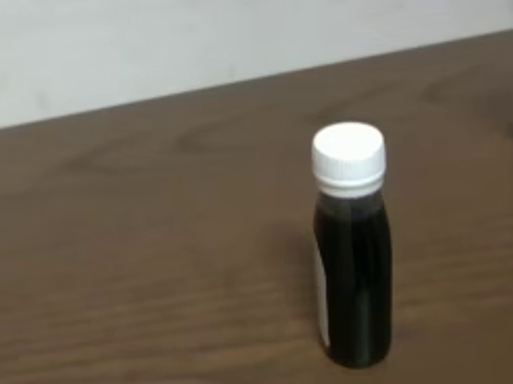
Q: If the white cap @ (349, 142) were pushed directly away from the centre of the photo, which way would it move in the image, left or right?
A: Right
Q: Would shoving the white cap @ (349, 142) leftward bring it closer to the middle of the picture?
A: Yes
